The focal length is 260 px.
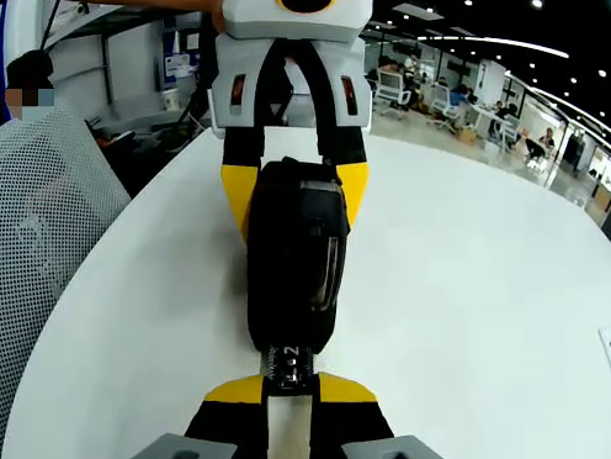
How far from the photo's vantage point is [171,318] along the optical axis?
14.2cm

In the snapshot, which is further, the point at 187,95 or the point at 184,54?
the point at 184,54

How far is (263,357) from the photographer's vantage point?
0.422 ft

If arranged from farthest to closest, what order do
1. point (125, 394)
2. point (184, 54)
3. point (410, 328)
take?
point (184, 54), point (410, 328), point (125, 394)

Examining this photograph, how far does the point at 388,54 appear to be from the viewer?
4.063m

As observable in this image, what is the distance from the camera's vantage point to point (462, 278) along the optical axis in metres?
0.195

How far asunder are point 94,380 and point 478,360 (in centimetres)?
24.8

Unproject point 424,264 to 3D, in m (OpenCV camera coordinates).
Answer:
(0.101, 0.028, 0.204)

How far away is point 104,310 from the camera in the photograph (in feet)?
0.444

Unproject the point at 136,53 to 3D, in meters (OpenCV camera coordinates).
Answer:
(-1.349, -1.481, 1.436)

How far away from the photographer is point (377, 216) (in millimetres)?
251

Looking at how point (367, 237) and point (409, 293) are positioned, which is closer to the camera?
point (409, 293)

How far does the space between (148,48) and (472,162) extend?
2.460 metres

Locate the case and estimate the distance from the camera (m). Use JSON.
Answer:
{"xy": [297, 247], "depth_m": 0.105}

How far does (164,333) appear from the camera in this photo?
0.133m

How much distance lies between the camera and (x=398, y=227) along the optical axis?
0.241m

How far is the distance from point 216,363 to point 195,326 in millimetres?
29

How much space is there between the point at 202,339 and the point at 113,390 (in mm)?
66
